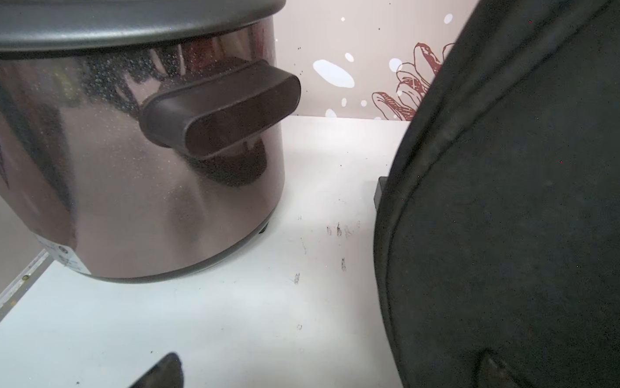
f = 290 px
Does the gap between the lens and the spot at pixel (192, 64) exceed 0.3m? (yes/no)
no
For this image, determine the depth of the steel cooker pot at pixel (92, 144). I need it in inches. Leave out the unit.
5.6
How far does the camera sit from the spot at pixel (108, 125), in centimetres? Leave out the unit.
13.9
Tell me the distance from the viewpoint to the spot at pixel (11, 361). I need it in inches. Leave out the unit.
7.8
